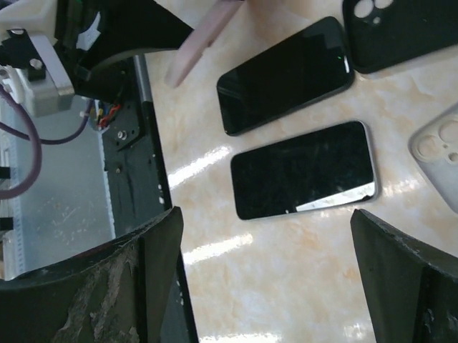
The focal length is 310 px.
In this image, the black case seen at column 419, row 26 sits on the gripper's right.
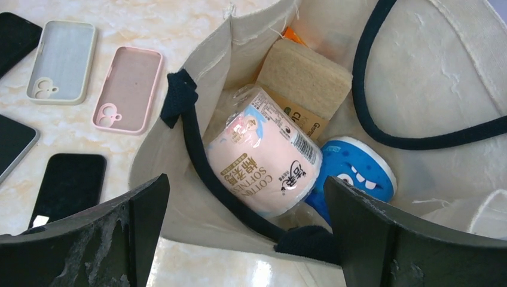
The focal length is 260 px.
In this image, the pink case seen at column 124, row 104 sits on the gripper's left.
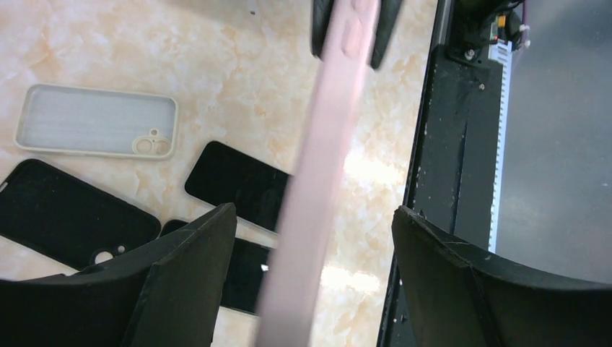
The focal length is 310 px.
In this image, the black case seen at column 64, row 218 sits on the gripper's left.
